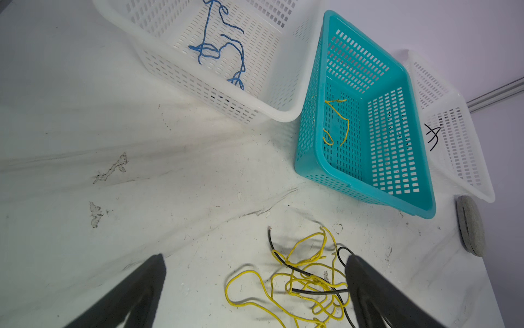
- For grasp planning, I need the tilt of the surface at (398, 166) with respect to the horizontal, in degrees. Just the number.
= 77
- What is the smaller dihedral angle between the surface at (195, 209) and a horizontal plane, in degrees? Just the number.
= 0
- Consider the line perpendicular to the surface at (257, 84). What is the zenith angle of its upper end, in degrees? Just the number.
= 2
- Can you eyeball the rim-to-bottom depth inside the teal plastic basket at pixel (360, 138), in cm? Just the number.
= 10.3
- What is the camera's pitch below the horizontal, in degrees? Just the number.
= 58
